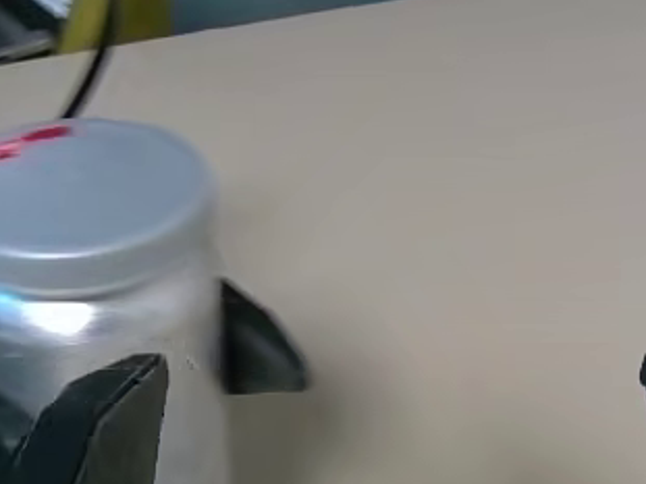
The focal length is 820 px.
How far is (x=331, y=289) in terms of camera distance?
1.318 ft

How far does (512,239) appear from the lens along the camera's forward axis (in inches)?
16.49

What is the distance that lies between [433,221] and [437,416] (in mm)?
145

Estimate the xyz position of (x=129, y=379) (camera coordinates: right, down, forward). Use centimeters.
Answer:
(-2.6, 1.9, 11.0)

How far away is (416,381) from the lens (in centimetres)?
34.1

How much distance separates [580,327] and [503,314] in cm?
3.4

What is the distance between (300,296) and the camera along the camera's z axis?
40.1 centimetres

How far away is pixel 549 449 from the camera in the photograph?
0.302 metres

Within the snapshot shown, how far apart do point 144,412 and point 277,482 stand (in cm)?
20.3

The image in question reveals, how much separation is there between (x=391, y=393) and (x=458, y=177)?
7.17 inches

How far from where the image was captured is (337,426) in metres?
0.324

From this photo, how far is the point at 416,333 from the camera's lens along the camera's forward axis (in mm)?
367

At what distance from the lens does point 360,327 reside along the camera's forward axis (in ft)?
1.231

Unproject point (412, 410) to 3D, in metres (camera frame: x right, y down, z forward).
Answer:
(0.036, 0.069, 0.328)

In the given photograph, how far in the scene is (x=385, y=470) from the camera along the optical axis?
0.303 m

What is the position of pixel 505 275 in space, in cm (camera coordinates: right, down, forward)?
(8.8, 1.6, 39.3)
